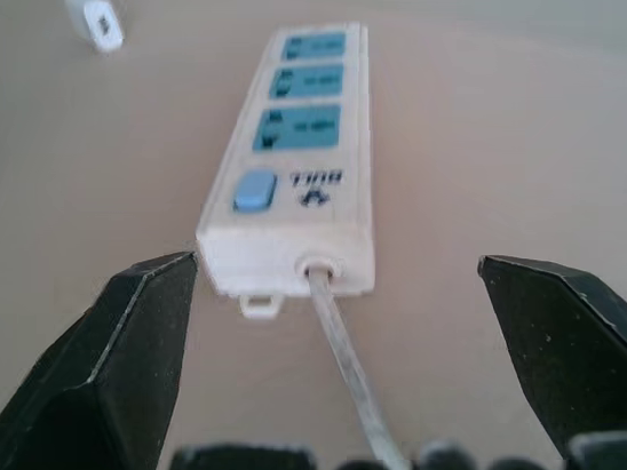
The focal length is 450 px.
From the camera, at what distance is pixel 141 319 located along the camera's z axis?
0.07 meters

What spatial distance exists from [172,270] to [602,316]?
2.88 inches

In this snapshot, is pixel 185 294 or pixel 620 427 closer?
pixel 620 427

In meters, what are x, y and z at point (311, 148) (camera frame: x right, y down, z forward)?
(-0.001, -0.035, 0.180)

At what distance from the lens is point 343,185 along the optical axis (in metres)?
0.16

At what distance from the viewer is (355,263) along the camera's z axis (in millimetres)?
158

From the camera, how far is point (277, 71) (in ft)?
0.76

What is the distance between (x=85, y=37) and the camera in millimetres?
372

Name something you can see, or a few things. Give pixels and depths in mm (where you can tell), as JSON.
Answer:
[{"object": "charger", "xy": [92, 17], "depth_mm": 341}, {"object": "cord", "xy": [338, 343]}, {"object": "blue switch", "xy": [253, 191], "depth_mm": 158}]

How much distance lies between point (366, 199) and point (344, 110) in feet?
0.19

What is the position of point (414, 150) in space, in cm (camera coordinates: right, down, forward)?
(5.5, -4.6, 24.4)

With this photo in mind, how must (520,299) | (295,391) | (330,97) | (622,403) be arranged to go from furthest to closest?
(330,97) > (295,391) > (520,299) > (622,403)

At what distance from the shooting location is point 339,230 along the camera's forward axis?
15.0 centimetres

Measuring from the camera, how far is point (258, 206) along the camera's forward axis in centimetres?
15.5

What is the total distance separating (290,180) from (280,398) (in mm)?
76

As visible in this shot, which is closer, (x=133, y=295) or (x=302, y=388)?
(x=133, y=295)

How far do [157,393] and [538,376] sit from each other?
6.7cm

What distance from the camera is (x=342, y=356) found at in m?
0.15
